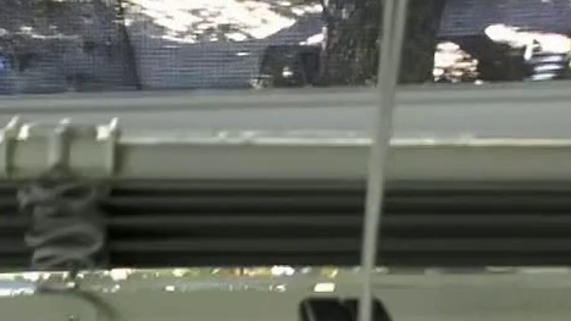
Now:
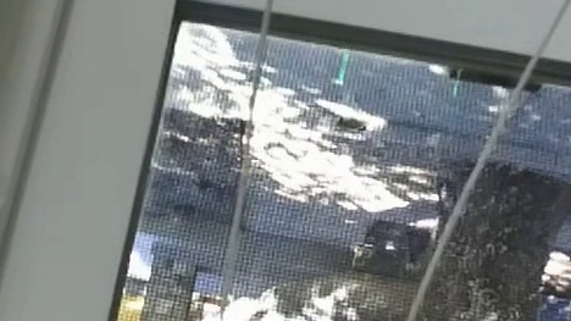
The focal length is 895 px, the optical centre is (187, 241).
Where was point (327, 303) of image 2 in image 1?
out of view
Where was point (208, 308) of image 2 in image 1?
out of view
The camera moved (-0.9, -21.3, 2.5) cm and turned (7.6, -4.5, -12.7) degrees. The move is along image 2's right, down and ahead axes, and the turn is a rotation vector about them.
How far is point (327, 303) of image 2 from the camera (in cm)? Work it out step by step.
Same point in image 1: out of view, so can't triangulate
Depth by eye ≈ 26.4 cm
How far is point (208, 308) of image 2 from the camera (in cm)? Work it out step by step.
Same point in image 1: out of view, so can't triangulate
Depth by eye ≈ 26.4 cm
